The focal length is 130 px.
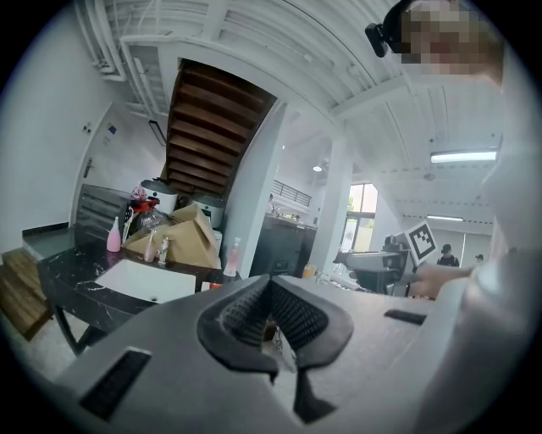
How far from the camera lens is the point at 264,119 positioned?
1997 millimetres

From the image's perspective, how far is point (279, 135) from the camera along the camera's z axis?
125.9cm

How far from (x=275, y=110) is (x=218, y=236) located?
201.3 cm

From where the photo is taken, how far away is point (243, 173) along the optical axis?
2.307 metres

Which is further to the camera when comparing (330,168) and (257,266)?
(330,168)

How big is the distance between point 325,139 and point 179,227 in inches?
93.10

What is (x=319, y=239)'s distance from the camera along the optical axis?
150.7 cm

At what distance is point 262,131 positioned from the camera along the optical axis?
2.007 meters

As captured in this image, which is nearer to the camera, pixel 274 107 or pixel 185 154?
pixel 274 107

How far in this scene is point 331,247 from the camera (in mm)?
1367

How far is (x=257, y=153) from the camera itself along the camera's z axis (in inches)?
72.08

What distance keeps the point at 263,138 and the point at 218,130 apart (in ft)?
2.467

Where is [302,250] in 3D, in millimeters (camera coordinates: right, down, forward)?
(428, 475, 1585)

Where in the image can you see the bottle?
[213, 286]

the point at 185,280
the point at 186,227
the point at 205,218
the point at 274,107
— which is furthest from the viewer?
the point at 274,107

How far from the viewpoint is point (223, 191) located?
9.277 ft

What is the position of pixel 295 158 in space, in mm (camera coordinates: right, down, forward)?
(431, -901, 1974)

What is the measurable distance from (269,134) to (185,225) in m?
1.495
